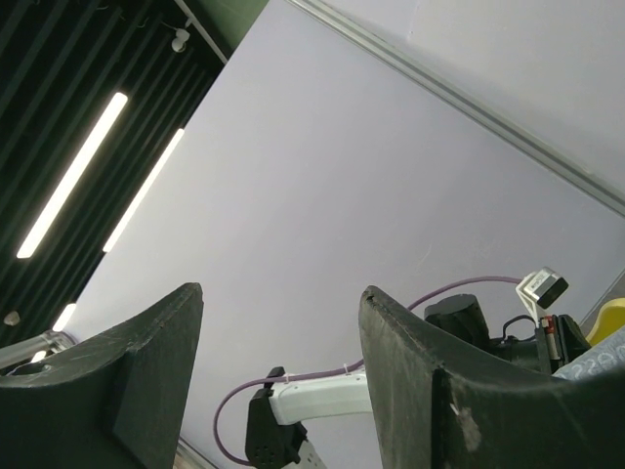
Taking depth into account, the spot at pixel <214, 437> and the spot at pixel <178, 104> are 95.7 inches apart.
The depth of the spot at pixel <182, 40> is 93.7 inches.
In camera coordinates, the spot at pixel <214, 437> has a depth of 39.3 inches.
